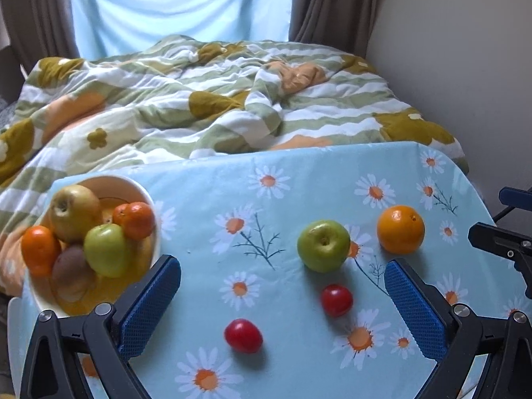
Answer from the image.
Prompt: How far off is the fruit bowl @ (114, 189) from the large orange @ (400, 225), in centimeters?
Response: 33.8 cm

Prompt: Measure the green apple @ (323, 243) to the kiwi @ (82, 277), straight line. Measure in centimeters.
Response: 25.0 cm

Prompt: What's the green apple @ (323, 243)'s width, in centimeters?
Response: 5.0 cm

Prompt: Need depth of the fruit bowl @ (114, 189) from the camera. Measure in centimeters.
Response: 25.3 cm

